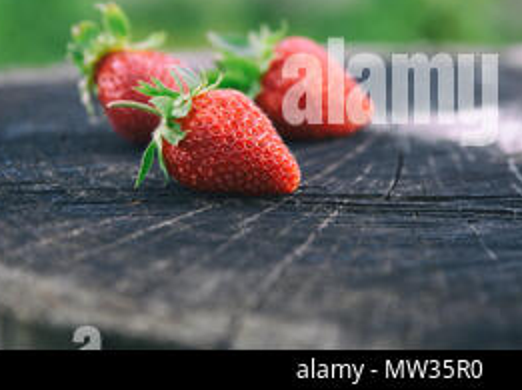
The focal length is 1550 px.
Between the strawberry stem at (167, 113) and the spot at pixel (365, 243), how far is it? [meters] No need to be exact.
0.06

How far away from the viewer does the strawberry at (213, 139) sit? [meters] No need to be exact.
0.36

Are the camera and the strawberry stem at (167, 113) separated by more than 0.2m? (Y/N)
Y

